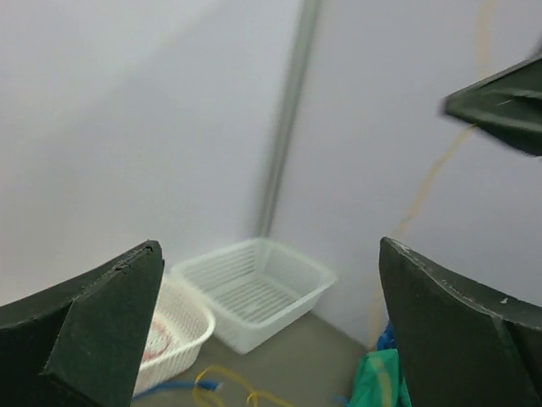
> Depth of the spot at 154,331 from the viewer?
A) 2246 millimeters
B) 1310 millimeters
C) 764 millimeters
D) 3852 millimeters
C
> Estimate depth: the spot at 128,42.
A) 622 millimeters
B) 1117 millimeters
A
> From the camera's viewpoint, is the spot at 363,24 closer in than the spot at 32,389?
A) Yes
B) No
B
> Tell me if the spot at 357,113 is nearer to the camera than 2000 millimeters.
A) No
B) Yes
B
